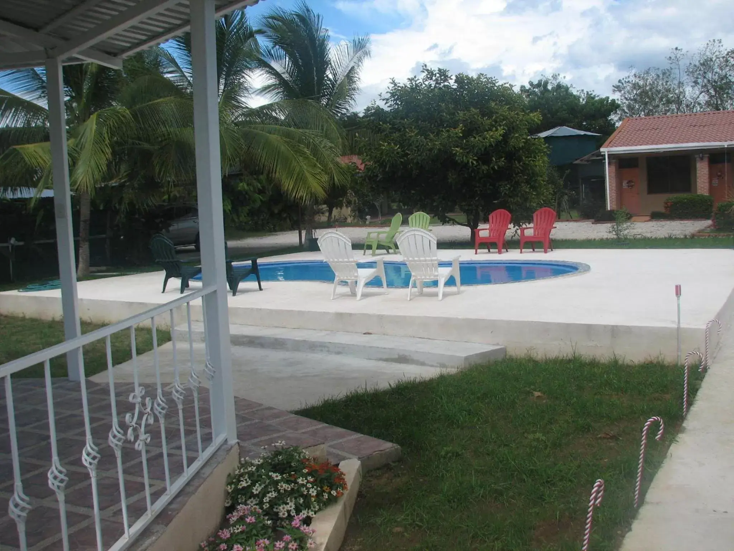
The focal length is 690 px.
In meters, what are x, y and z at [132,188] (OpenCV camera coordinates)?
(-5.38, -1.99, 15.85)

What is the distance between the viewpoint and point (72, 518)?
2.84 m

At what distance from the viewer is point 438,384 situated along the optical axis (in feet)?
19.1

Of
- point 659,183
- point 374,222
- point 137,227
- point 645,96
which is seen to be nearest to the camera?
point 137,227

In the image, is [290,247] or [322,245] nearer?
[322,245]

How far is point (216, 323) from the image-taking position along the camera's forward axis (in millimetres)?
3488

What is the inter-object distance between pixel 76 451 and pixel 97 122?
1057cm

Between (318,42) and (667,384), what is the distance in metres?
17.5

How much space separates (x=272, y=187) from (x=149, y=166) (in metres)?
5.80

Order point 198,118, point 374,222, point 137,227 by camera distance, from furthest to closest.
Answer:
point 374,222 → point 137,227 → point 198,118

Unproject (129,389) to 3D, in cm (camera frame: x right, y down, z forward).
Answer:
(-180, 86, 524)

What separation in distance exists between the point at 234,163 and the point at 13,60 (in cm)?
1041

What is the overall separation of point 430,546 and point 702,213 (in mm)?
24658

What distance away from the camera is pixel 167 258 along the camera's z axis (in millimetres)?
10227

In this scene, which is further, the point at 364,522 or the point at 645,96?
the point at 645,96

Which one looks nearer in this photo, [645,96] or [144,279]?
[144,279]

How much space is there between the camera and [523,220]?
18.1 m

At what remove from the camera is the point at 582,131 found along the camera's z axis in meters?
33.2

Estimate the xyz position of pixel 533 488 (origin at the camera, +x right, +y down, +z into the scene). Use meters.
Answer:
(0.91, 1.16, 3.76)

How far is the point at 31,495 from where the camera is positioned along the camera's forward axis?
3.11m

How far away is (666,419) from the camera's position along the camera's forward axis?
15.4ft

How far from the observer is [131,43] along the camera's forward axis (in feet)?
16.9

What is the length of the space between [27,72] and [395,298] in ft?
30.3
